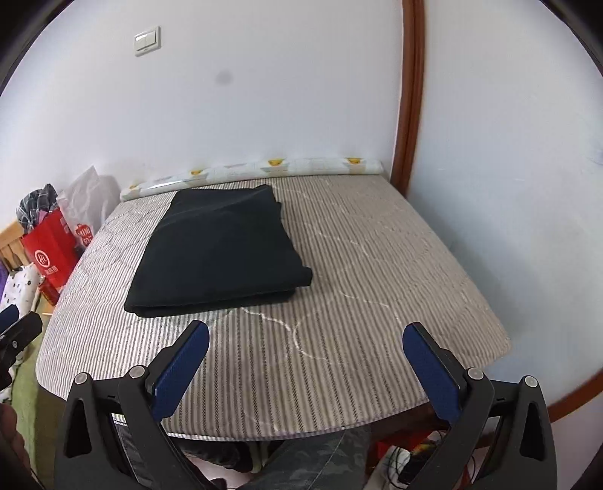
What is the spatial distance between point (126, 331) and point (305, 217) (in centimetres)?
42.6

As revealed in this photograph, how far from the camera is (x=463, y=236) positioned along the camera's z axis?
51.4 cm

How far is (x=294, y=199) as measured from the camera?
57.0 centimetres

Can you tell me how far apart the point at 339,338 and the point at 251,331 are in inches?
4.76

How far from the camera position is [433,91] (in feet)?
1.534

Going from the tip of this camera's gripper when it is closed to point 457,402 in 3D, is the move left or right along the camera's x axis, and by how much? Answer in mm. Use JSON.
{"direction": "right", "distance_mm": 53}

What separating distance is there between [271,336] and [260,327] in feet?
0.069

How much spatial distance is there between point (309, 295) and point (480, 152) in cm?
50.8

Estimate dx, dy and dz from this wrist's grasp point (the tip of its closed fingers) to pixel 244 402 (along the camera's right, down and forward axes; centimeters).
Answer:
(-7.3, 13.6, 10.1)

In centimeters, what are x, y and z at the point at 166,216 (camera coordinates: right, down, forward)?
(-29.0, -8.5, 41.8)

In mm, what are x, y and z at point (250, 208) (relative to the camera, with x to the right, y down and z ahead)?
(-100, -87, 405)

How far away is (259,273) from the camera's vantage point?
0.305 metres

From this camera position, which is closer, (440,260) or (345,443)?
(345,443)

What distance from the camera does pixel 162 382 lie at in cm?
6.4

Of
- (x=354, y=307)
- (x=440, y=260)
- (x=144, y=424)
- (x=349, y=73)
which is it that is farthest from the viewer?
(x=349, y=73)

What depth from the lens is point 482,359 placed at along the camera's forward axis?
9.89 inches

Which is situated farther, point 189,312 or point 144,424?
point 189,312

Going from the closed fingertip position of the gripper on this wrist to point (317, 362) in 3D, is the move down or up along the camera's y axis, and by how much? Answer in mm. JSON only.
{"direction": "down", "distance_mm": 98}

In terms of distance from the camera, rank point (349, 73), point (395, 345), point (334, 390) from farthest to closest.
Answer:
point (349, 73)
point (395, 345)
point (334, 390)

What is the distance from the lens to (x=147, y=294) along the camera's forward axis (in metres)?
0.275

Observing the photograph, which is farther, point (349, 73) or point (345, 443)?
point (349, 73)

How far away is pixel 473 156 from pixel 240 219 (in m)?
0.548

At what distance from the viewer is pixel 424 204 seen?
66.8 centimetres

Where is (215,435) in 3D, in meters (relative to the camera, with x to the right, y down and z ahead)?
(-0.104, 0.207, 0.195)

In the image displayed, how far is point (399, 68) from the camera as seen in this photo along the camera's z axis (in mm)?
501

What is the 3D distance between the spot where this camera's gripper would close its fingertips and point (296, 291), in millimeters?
229

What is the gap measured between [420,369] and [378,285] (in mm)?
289
